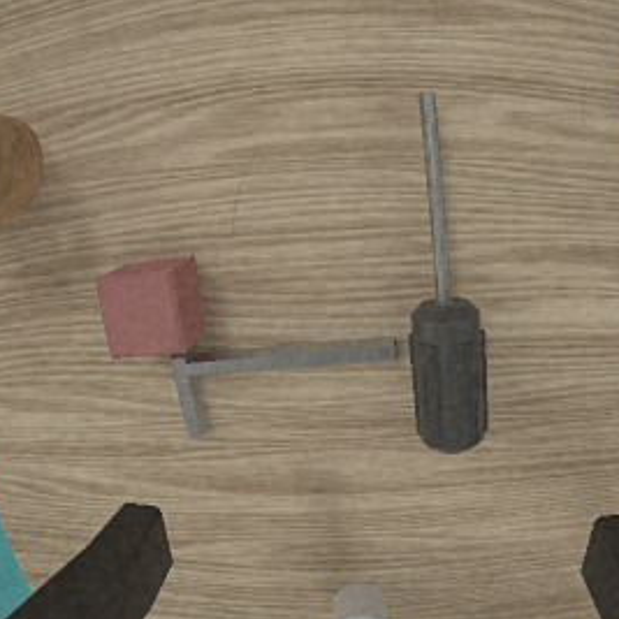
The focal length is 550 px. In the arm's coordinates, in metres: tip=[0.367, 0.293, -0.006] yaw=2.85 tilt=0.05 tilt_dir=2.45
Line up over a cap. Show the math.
Cap: pixel (360, 617)
Going straight down, the gripper lands at: (368, 385)
Error right in the image ≈ -0.003 m
Error up in the image ≈ -0.094 m
Image right, in the arm's axes = (cos(yaw), sin(yaw)) = (cos(2.85), sin(2.85)) = (-0.958, 0.287)
Image up, in the arm's axes = (-sin(yaw), cos(yaw)) = (-0.287, -0.958)
Move = error right * image right + error up * image up = -0.003 * (-0.958, 0.287) + (-0.094) * (-0.287, -0.958) = (0.030, 0.089) m
Goal = tip + move = (0.367, 0.293) + (0.030, 0.089) = (0.397, 0.382) m
Length of the move = sqrt(0.030^2 + 0.089^2) = 0.094 m
Already lined up (within 0.02 m)? 0.094 >= 0.02, so no
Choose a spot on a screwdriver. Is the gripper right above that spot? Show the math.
Screwdriver: pixel (446, 330)
Going straight down, the gripper lands at: (368, 385)
Error right in the image ≈ 0.022 m
Error up in the image ≈ 0.027 m
Image right, in the arm's axes = (cos(yaw), sin(yaw)) = (cos(2.85), sin(2.85)) = (-0.958, 0.287)
Image up, in the arm's axes = (-sin(yaw), cos(yaw)) = (-0.287, -0.958)
Move = error right * image right + error up * image up = 0.022 * (-0.958, 0.287) + 0.027 * (-0.287, -0.958) = (-0.029, -0.020) m
Goal = tip + move = (0.367, 0.293) + (-0.029, -0.020) = (0.338, 0.273) m
Length of the move = sqrt((-0.029)^2 + (-0.020)^2) = 0.035 m
Lined up (within 0.02 m)? 0.035 >= 0.02, so no
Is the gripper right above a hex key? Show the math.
Hex key: pixel (267, 362)
Going straight down, the gripper lands at: (368, 385)
Error right in the image ≈ -0.034 m
Error up in the image ≈ 0.012 m
Image right, in the arm's axes = (cos(yaw), sin(yaw)) = (cos(2.85), sin(2.85)) = (-0.958, 0.287)
Image up, in the arm's axes = (-sin(yaw), cos(yaw)) = (-0.287, -0.958)
Move = error right * image right + error up * image up = -0.034 * (-0.958, 0.287) + 0.012 * (-0.287, -0.958) = (0.029, -0.021) m
Goal = tip + move = (0.367, 0.293) + (0.029, -0.021) = (0.396, 0.272) m
Length of the move = sqrt(0.029^2 + (-0.021)^2) = 0.036 m
Lined up (within 0.02 m)? 0.036 >= 0.02, so no
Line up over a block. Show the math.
Block: pixel (151, 307)
Going straight down, the gripper lands at: (368, 385)
Error right in the image ≈ -0.065 m
Error up in the image ≈ 0.037 m
Image right, in the arm's axes = (cos(yaw), sin(yaw)) = (cos(2.85), sin(2.85)) = (-0.958, 0.287)
Image up, in the arm's axes = (-sin(yaw), cos(yaw)) = (-0.287, -0.958)
Move = error right * image right + error up * image up = -0.065 * (-0.958, 0.287) + 0.037 * (-0.287, -0.958) = (0.052, -0.054) m
Goal = tip + move = (0.367, 0.293) + (0.052, -0.054) = (0.419, 0.239) m
Length of the move = sqrt(0.052^2 + (-0.054)^2) = 0.075 m
Already lined up (within 0.02 m)? 0.075 >= 0.02, so no
